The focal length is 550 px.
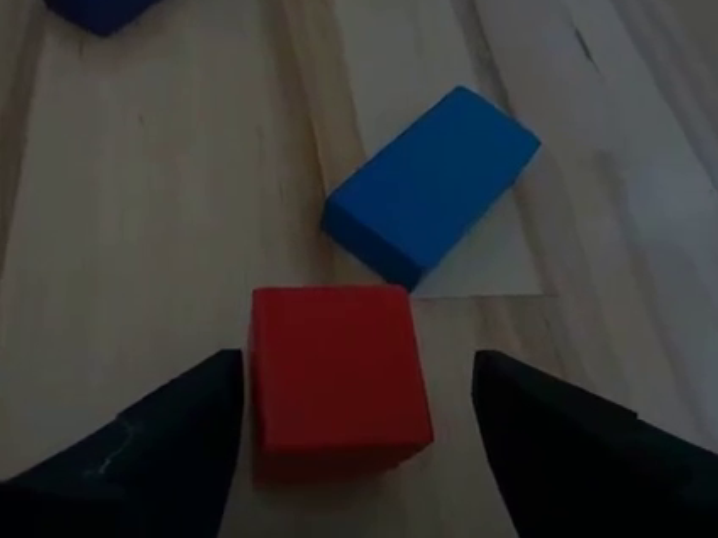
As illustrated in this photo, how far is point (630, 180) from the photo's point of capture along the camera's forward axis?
0.176m

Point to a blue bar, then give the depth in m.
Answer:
[430,186], 0.143 m

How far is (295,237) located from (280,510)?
65mm

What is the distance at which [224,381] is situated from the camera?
3.48 inches

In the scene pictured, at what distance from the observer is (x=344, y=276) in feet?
0.452

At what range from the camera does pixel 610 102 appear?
194 mm

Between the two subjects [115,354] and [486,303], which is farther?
[486,303]

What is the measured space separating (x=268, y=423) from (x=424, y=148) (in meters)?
0.090

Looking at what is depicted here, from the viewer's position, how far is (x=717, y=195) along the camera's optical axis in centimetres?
18.1

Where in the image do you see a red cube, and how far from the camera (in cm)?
[336, 379], 9.2 cm

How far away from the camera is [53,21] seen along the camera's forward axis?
16.1cm

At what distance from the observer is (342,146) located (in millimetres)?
159

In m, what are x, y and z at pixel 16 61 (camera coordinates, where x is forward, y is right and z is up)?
(0.150, -0.099, 0.060)

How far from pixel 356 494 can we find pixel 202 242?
6.9 centimetres

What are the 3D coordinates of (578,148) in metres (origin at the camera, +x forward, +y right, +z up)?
(0.179, 0.068, 0.038)

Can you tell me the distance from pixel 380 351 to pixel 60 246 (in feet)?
0.272

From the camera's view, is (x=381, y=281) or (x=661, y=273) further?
(x=661, y=273)

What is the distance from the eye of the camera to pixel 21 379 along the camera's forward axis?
0.109 meters

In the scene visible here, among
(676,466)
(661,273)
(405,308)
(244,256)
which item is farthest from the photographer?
(661,273)
